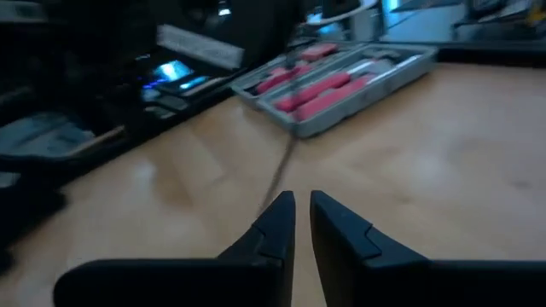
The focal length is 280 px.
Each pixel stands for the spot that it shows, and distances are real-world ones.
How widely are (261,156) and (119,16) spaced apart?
186mm

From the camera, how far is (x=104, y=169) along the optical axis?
0.428 m

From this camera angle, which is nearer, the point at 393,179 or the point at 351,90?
the point at 393,179

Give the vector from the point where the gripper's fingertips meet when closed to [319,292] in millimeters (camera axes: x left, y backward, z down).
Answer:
(-16, -54, 63)

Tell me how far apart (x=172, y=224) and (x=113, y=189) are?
152mm

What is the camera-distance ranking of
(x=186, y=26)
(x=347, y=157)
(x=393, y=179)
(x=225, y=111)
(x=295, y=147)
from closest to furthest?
(x=186, y=26)
(x=393, y=179)
(x=347, y=157)
(x=295, y=147)
(x=225, y=111)

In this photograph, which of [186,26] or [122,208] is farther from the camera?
[122,208]

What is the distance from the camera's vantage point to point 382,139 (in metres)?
0.262

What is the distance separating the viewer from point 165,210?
285 millimetres

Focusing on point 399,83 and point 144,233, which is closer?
point 144,233

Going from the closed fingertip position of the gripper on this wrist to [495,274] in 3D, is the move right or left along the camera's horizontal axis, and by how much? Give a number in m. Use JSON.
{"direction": "right", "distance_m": 0.017}

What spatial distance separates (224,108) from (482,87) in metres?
0.354

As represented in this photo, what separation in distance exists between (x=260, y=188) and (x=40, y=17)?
19.2 centimetres

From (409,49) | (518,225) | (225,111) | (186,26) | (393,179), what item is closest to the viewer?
(186,26)

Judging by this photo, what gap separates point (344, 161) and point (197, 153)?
0.662ft

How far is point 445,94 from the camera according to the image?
289 mm

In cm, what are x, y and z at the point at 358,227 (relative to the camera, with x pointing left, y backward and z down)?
(-2.2, -7.3, 1.9)

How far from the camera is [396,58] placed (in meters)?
0.359

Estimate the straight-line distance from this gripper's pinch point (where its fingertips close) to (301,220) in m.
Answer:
0.110

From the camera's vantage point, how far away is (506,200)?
0.171m

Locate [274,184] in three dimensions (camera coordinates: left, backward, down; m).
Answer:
(0.001, -0.260, 0.028)

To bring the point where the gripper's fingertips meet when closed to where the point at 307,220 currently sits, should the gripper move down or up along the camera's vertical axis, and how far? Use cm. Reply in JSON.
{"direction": "down", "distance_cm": 3.2}

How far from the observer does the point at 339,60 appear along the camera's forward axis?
0.403 meters

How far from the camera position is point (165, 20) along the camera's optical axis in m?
0.140

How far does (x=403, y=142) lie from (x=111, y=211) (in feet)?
1.057

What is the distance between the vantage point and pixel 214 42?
13.2cm

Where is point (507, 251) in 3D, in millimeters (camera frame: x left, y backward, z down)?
(-124, -147, 52)
